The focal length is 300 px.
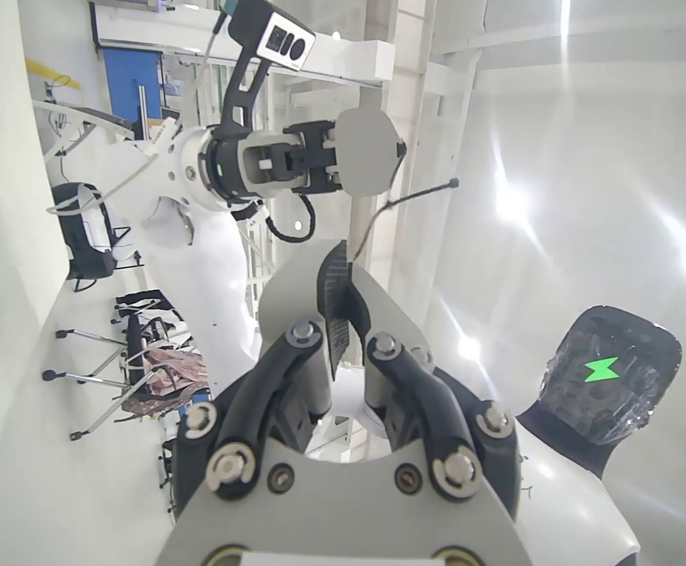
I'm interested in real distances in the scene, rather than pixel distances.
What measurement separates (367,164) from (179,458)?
18.1cm

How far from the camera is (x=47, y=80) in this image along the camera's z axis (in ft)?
6.63

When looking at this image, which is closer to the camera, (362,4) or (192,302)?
(192,302)

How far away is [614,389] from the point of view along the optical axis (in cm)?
41.5

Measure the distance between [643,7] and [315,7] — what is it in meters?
4.32

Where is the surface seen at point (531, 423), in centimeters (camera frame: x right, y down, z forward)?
(29.8, 22.4, 47.6)

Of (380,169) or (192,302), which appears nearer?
(380,169)

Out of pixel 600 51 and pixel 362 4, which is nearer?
pixel 600 51

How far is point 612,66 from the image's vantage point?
2.28m

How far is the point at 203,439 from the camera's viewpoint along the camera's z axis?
0.07 meters

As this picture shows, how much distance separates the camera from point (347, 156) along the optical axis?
19.3 cm

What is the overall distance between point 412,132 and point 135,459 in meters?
4.84

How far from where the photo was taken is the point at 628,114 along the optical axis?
2286 mm

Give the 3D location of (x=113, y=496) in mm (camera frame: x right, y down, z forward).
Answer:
(-1711, 1594, 2205)

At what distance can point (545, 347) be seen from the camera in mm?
3130

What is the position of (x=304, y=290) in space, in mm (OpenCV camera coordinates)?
(-13, 3, 105)

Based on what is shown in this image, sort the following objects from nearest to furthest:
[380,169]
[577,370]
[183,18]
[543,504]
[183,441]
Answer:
[183,441] → [380,169] → [543,504] → [577,370] → [183,18]

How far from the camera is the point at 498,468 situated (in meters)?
0.07

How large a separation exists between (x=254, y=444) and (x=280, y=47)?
25.6 centimetres

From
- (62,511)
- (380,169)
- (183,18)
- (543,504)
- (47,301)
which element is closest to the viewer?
(380,169)

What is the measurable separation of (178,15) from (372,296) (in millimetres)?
4853

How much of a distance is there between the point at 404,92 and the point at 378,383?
4414 millimetres

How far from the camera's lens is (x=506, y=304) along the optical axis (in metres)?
3.44
